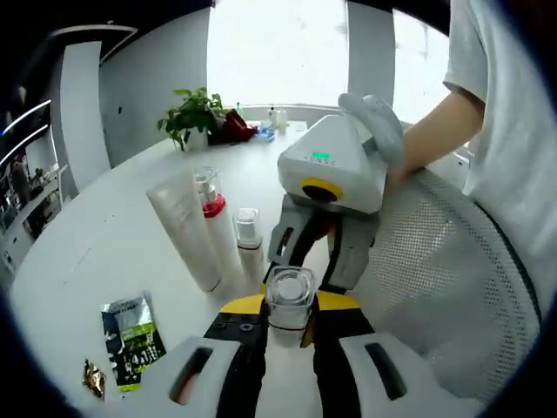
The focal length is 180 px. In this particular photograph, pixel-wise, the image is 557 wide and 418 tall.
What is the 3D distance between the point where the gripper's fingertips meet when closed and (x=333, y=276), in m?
0.04

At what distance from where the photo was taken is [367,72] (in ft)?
5.36

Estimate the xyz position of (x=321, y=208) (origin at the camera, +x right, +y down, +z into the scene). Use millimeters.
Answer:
(32, 0, 148)

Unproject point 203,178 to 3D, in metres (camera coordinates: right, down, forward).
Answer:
(-0.088, -0.034, 0.189)

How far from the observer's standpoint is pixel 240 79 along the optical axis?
1.87m

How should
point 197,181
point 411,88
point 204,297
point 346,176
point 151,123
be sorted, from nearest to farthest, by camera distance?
point 346,176 < point 197,181 < point 204,297 < point 411,88 < point 151,123

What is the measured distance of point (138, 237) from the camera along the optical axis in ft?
1.06

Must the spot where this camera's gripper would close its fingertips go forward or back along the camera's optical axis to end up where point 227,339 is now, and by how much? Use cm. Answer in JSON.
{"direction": "back", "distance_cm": 6.7}

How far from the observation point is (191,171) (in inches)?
6.37

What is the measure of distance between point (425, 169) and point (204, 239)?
0.28m

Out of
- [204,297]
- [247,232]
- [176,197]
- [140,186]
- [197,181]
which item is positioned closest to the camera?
[176,197]

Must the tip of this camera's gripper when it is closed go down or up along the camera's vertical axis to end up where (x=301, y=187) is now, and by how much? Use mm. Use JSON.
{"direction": "up", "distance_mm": 63}

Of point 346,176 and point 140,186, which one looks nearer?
point 346,176

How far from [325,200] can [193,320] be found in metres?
0.23

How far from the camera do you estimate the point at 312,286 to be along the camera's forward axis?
0.10 metres

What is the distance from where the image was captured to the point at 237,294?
242 millimetres

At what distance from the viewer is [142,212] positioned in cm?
40.0

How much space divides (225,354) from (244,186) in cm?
49.3

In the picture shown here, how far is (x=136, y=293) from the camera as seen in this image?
211 millimetres

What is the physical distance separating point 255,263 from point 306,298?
0.14 meters

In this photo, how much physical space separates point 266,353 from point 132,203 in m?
0.56

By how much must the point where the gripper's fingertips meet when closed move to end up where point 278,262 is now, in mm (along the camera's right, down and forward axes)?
(0, -4, 30)

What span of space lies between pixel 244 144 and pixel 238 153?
149mm

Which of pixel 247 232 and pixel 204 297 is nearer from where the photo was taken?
pixel 247 232

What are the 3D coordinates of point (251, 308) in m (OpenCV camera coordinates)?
(-0.016, 0.053, 0.086)

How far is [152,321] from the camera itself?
0.591ft

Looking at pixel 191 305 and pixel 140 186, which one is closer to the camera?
pixel 191 305
